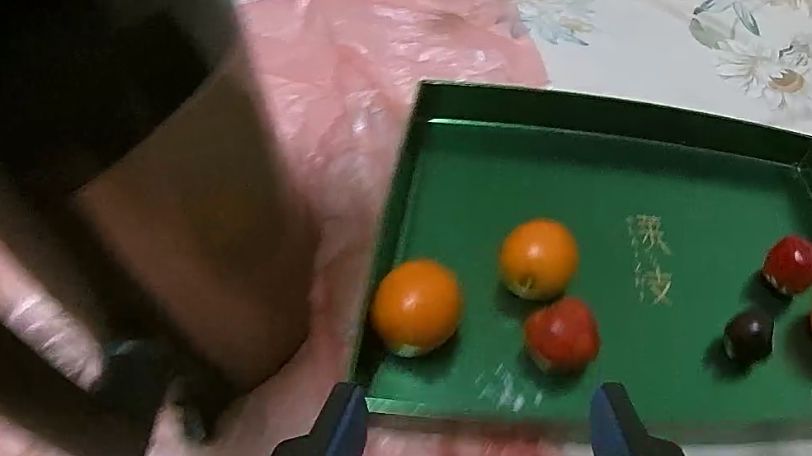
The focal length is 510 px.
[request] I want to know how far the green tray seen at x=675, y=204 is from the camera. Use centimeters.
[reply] 30.0 centimeters
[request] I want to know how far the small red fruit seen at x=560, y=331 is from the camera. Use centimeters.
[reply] 21.5 centimeters
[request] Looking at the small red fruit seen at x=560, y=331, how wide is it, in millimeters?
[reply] 32 millimeters
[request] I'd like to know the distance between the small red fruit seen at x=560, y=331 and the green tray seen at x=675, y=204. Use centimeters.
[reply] 14.0 centimeters
